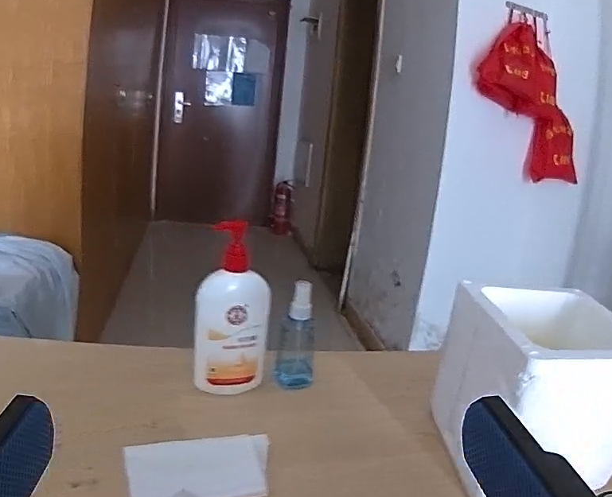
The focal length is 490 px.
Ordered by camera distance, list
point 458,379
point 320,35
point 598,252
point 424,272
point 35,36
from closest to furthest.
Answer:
point 458,379 → point 35,36 → point 424,272 → point 598,252 → point 320,35

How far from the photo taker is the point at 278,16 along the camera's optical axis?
12.461 feet

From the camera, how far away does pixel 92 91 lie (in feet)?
5.181

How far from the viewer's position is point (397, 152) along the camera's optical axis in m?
2.079

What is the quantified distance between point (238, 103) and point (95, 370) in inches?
144.92

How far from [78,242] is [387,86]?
1518 mm

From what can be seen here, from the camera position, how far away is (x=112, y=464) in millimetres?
391

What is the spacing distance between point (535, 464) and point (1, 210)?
6.031ft

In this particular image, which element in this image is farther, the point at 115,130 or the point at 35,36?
the point at 115,130

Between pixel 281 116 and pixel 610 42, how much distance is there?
2829 millimetres

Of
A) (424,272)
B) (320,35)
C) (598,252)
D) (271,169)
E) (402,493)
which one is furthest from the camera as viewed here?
(271,169)

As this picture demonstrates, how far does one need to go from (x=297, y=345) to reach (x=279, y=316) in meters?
1.977

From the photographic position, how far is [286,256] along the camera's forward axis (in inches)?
137.57

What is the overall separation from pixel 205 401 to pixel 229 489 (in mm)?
153

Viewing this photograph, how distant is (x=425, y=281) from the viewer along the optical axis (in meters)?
1.808

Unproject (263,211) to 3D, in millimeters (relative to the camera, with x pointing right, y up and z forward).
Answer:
(-371, 317, 4239)

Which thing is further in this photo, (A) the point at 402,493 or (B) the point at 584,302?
(B) the point at 584,302

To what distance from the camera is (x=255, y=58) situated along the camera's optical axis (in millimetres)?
3864

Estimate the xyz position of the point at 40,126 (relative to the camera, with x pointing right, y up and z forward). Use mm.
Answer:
(-899, 426, 1466)

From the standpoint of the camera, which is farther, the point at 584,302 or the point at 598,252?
the point at 598,252

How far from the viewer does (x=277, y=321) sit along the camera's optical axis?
2.469m

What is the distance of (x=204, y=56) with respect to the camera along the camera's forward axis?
3.777 metres

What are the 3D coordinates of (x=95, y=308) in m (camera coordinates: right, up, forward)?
(-0.880, -0.255, 1.917)
